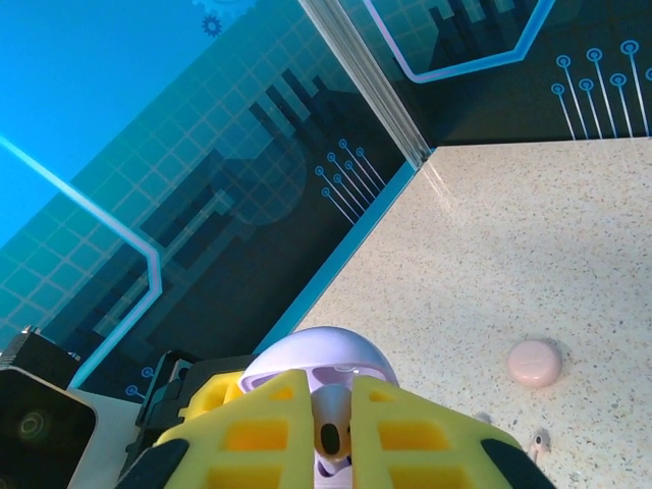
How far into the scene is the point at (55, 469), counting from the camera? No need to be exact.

About 5 inches.

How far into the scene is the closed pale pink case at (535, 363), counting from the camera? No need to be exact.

About 15 inches.

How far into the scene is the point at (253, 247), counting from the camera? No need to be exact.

About 28 inches.

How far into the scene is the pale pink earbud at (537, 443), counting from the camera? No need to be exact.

About 14 inches.

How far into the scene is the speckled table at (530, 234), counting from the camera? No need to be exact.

About 21 inches.

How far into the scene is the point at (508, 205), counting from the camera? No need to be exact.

About 23 inches.

